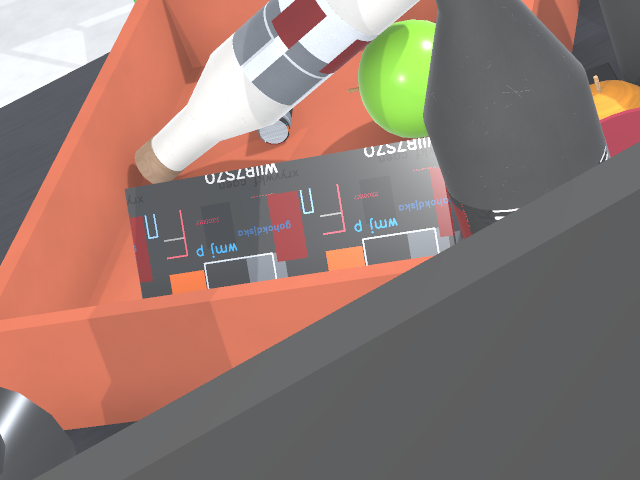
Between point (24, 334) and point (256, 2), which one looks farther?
point (256, 2)

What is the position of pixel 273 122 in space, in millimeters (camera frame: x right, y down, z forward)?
(-30, -75, 1217)

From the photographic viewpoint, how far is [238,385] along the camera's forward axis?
1.700 feet

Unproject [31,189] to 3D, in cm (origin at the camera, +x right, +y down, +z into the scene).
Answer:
(-20.1, -3.5, 133.4)

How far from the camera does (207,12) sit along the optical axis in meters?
1.366

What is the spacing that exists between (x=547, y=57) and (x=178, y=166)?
0.459 meters

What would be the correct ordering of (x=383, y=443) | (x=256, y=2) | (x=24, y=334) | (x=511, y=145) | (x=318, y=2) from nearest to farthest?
(x=383, y=443)
(x=511, y=145)
(x=24, y=334)
(x=318, y=2)
(x=256, y=2)

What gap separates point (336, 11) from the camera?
1147 millimetres

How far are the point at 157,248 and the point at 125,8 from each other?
2.667 m

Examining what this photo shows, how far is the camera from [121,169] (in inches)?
49.52

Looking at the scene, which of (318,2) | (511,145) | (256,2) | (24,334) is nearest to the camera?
(511,145)

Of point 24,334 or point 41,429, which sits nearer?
point 41,429

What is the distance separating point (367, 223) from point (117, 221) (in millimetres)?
261

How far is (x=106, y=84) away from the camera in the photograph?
49.44 inches

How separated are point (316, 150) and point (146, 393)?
0.252m

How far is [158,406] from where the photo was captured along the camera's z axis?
1.065m

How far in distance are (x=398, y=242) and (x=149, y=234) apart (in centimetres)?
14.6

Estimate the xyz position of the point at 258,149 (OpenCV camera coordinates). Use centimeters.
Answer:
(-4.1, -6.0, 127.1)

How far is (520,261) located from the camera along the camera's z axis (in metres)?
0.525

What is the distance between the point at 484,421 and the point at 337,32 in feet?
2.090

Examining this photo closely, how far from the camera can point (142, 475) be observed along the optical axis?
503mm

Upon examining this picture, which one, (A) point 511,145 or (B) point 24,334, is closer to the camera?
(A) point 511,145

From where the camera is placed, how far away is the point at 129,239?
1.231 metres
